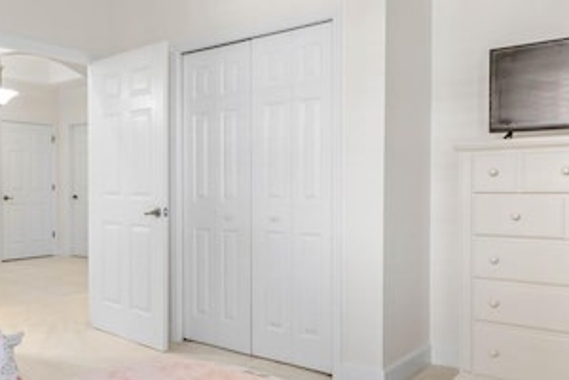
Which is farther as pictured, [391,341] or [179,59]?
[179,59]

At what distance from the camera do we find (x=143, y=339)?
3.76 meters

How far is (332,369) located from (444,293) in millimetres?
861

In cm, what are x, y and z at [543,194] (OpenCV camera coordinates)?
(119, 2, 293)

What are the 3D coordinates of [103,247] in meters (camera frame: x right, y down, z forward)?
(-1.36, 0.43, 4.05)

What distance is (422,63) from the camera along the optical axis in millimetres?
3535

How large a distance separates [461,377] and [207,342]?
5.29ft

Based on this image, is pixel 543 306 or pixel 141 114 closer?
pixel 543 306

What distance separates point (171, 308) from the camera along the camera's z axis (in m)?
3.98

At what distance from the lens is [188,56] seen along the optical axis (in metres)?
3.89

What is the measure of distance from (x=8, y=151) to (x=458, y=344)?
263 inches

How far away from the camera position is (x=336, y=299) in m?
3.29

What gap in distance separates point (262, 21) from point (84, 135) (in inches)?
219

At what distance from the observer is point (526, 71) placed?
3.24 meters

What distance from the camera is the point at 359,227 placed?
10.5 feet

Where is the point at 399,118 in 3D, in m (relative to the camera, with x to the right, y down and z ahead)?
(0.61, -0.40, 3.27)

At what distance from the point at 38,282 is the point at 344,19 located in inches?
177

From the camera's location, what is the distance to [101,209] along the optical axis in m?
4.06

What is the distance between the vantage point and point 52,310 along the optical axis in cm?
458

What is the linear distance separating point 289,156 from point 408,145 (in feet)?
2.22

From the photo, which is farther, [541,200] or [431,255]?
[431,255]
